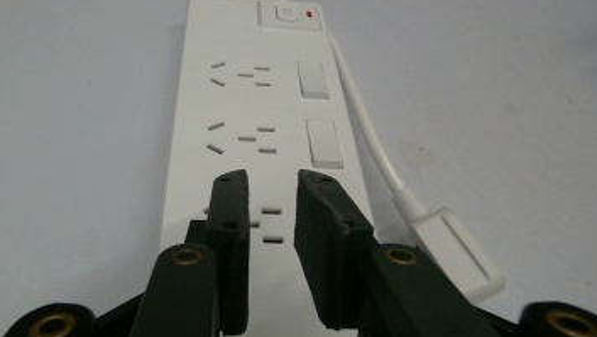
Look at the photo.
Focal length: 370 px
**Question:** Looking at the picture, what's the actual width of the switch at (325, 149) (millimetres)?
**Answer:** roughly 13 mm

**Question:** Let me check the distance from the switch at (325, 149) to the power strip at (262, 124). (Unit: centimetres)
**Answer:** roughly 3.2 cm

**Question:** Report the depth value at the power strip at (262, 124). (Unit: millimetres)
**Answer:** roughly 173 mm

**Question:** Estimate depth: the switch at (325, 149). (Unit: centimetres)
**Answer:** roughly 16.5 cm

